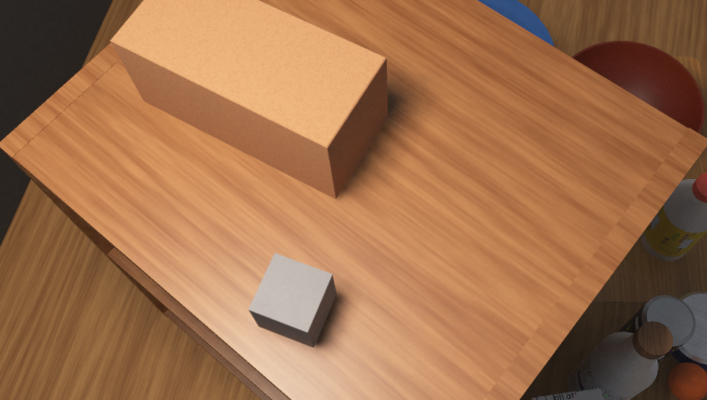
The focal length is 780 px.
Q1. What's the range from the camera to the bottle at (623, 362) (metres)? Leave out the unit.
A1. 0.730

Q2. Find the distance between the block at (293, 300) and the point at (208, 281). (Unit: metres) Leave out the unit.
A2. 0.078

Q3. Which lies at the greater depth: the box at (259, 83) or the ball at (688, 382)?
A3. ball

